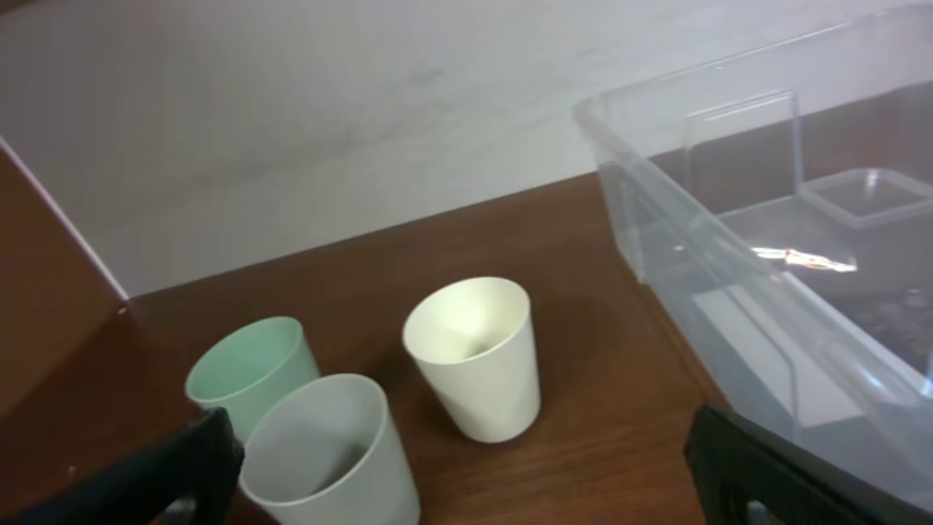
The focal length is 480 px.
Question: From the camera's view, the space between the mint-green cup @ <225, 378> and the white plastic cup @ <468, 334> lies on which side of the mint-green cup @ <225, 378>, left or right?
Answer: right

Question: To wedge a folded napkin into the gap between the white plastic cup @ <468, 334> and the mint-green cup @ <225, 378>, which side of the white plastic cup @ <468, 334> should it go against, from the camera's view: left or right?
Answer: left

